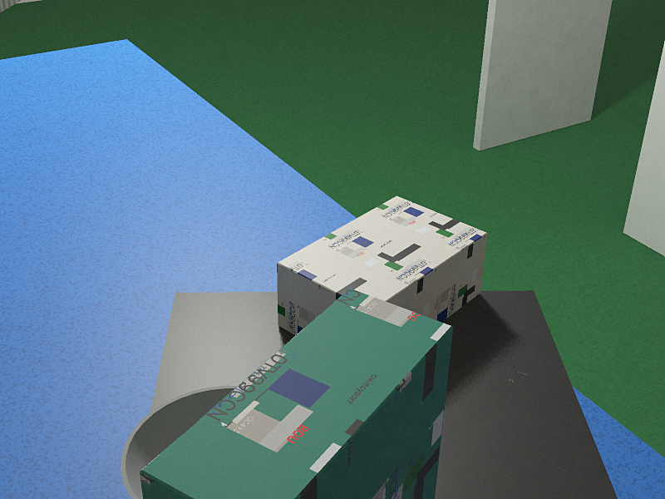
the box at pixel (385, 264) z distance from camera:
72.5 cm
the point at (331, 380) depth value:
39.6 cm
camera range to the point at (421, 237):
76.3 cm
the point at (133, 432) camera range:
59.0 cm
depth reading for the point at (511, 398):
68.4 cm
the point at (547, 255) depth estimate:
262.4 cm
the point at (623, 272) depth:
255.2 cm
